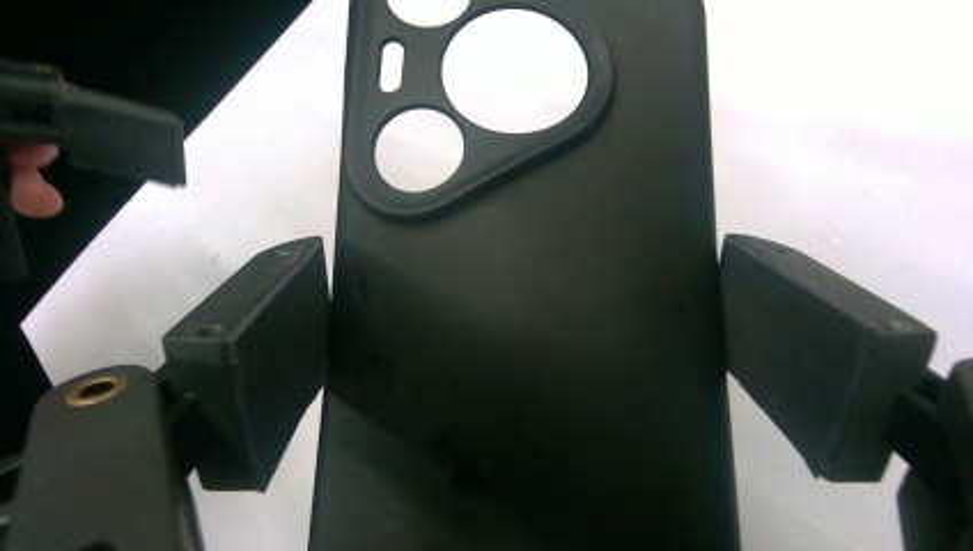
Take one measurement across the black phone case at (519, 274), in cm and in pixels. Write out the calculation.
Actual size ~ 7.0 cm
Edge pixels: (336, 274), (717, 274)
Size in pixels = 717 - 336 = 381 px
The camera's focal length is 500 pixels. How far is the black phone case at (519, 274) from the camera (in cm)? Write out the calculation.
Distance = focal length * actual size / size in pixels = 500 * 7.0 / 381 = 9.2 cm
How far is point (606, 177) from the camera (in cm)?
9.1
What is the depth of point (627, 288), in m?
0.087
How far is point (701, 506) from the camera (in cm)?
8.0
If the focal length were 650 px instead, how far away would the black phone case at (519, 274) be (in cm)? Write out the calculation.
Distance = focal length * actual size / size in pixels = 650 * 7.0 / 381 = 11.9 cm
